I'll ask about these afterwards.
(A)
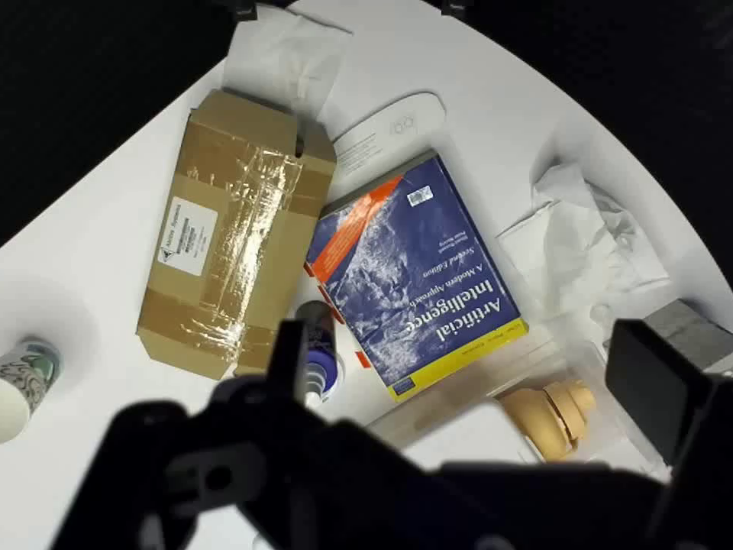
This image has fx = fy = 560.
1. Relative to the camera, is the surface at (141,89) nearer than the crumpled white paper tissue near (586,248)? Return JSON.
{"value": false}
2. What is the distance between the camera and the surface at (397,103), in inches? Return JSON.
{"value_in": 24.0}
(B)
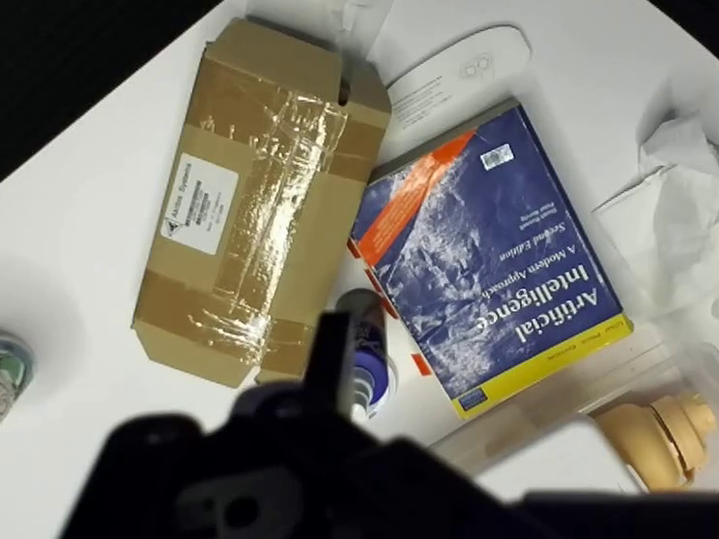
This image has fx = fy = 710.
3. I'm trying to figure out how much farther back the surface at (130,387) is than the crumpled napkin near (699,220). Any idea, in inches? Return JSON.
{"value_in": 4.6}
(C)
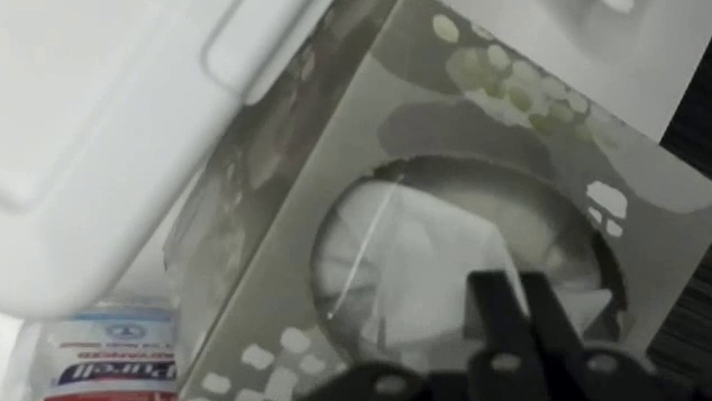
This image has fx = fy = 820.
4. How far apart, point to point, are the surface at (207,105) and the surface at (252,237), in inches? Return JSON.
{"value_in": 1.3}
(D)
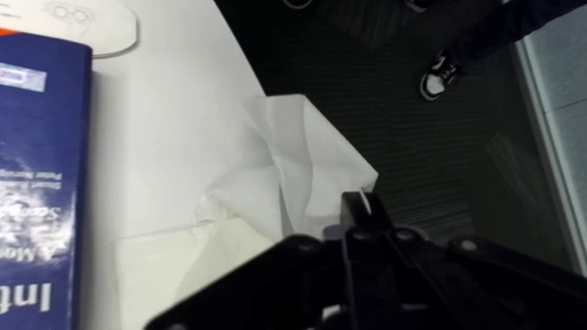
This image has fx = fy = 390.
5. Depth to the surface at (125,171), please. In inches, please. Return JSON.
{"value_in": 11.2}
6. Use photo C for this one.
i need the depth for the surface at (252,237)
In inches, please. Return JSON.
{"value_in": 7.8}
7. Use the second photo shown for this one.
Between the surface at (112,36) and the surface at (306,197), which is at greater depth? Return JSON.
{"value": "surface at (112,36)"}
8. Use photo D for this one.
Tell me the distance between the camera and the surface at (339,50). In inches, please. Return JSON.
{"value_in": 55.5}
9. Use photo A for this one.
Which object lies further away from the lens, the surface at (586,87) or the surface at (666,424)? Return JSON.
{"value": "surface at (586,87)"}
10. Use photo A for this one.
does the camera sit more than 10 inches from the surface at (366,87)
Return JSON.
{"value": true}
